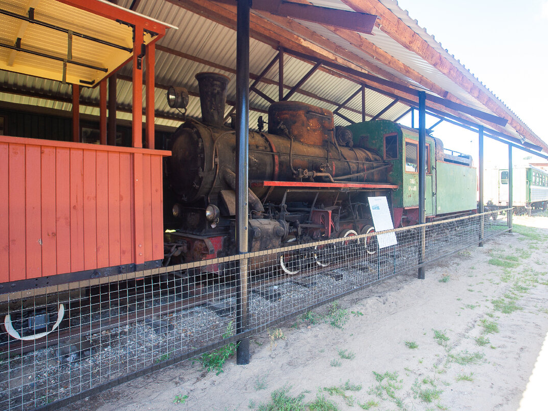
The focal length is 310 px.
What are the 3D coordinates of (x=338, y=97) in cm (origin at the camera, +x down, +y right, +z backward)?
(-437, 259, -1252)

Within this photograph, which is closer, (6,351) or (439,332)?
(6,351)

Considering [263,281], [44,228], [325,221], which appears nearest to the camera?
[44,228]

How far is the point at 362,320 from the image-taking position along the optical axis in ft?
12.7

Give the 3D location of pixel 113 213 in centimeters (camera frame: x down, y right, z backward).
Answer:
(8, -156, -310)

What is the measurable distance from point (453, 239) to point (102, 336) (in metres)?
9.22

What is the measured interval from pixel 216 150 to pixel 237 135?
1600mm

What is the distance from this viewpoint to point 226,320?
3.59 m

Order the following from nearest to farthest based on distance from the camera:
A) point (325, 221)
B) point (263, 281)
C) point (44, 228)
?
1. point (44, 228)
2. point (263, 281)
3. point (325, 221)

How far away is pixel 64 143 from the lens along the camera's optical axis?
9.08ft

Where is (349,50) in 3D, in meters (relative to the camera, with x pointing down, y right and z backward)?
(-2.75, 1.34, -5.50)

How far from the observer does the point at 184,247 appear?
14.4 feet

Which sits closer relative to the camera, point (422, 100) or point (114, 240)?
point (114, 240)

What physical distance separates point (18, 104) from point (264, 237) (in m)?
4.95

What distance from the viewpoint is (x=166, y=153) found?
3478 mm

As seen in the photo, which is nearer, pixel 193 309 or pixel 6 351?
pixel 6 351

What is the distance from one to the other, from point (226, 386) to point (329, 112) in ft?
18.5

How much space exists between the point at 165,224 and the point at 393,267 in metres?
3.99

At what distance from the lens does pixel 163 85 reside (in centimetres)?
880

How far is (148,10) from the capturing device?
634 cm

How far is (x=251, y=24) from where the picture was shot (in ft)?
19.3

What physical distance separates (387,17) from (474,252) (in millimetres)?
6777

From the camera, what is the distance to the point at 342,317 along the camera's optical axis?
3.91 meters
